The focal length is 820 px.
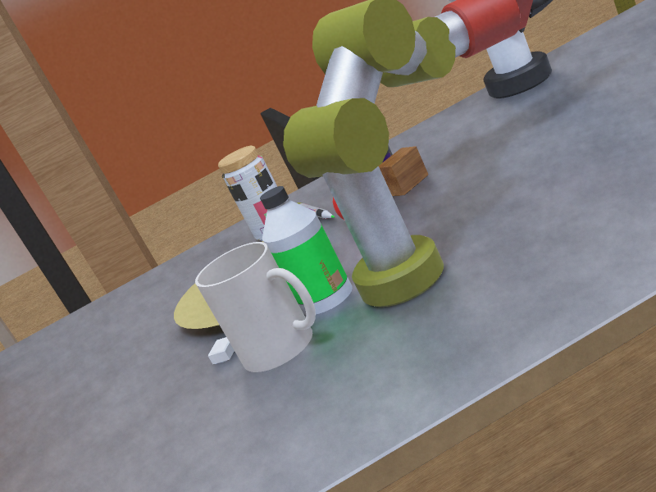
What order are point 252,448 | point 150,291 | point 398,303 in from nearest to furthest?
point 252,448 → point 398,303 → point 150,291

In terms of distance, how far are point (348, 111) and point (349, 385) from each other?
270 mm

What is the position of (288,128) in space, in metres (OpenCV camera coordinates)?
(-0.042, -0.124, 0.869)

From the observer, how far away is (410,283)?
34.49 inches

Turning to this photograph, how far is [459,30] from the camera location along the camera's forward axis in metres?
1.050

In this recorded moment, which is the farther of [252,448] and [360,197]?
[360,197]

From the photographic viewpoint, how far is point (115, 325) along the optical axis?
48.31 inches

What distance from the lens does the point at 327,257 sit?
94.2cm

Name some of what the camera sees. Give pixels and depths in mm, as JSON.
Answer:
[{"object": "block", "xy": [403, 170], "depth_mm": 1170}, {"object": "bottle", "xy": [303, 250], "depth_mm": 925}, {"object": "jar", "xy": [248, 185], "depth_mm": 1220}, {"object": "mug", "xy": [257, 306], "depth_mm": 861}]

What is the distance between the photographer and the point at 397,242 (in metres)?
0.883

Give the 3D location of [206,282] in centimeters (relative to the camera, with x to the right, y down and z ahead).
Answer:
(-13.4, 4.0, 90.7)

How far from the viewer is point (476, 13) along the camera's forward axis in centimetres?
105.0

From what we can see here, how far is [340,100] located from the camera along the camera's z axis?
2.769 feet

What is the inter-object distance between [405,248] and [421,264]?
27 millimetres

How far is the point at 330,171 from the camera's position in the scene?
2.798 feet

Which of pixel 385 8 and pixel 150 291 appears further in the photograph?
pixel 150 291

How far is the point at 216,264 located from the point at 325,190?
0.463 meters

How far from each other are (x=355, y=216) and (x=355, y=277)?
0.078 m
